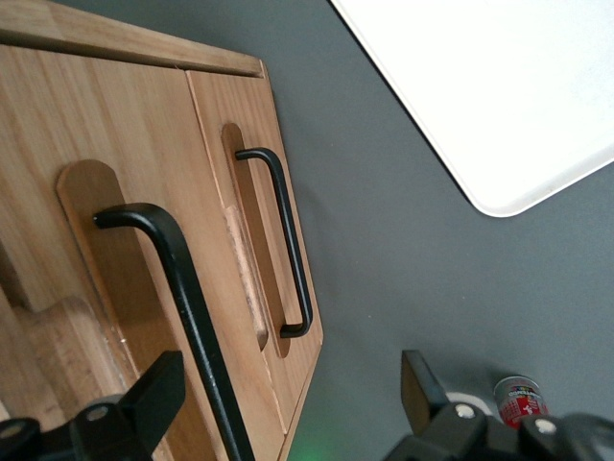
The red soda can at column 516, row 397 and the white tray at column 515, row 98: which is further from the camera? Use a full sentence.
Of the pair the red soda can at column 516, row 397 and the white tray at column 515, row 98, the one farther out is the red soda can.
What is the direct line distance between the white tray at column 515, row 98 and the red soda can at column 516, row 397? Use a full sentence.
Going straight from the white tray at column 515, row 98 to the red soda can at column 516, row 397 covers 33.0cm.
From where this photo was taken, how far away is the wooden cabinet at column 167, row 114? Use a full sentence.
Judging by eye, the wooden cabinet at column 167, row 114 is 21.3cm from the camera.
